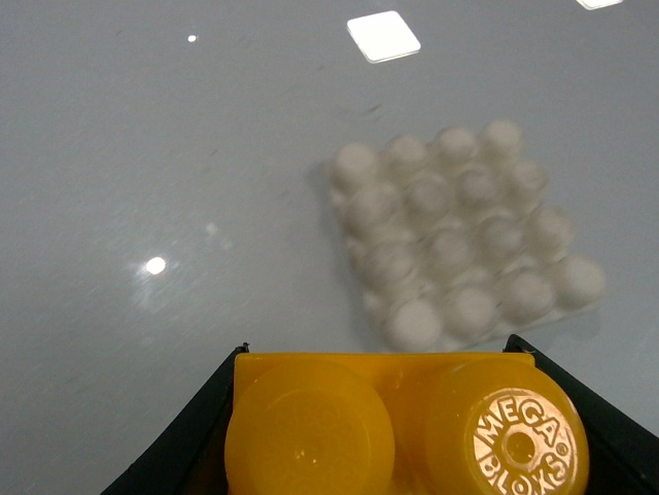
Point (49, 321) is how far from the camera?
20.9 centimeters.
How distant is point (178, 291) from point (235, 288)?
3.0 centimeters.
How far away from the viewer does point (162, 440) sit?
6.8 centimeters.
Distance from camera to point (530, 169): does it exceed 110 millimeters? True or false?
True.
